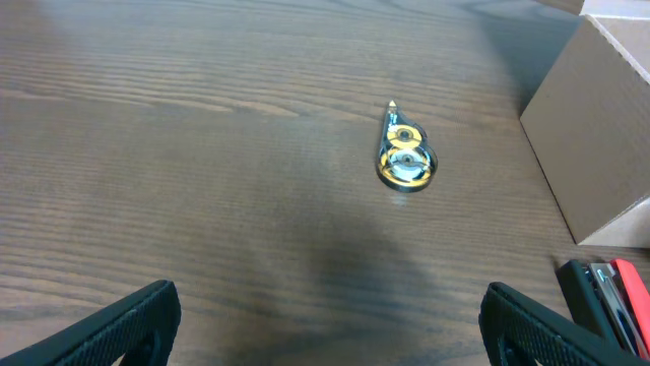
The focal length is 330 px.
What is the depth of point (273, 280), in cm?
21.0
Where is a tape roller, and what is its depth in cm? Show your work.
Pixel: (407, 161)
Edges: (380, 143), (434, 153)
Size in the image = √((434 - 380)² + (153 - 143)²) = 55 px
Real size ≈ 4.4 cm
Distance from the camera = focal length · real size / size in the image = 330 · 4.4 / 55 = 26.4 cm
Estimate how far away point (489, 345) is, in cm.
9.1
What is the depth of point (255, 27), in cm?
39.5
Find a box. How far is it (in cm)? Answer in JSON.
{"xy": [585, 117], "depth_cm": 22.6}
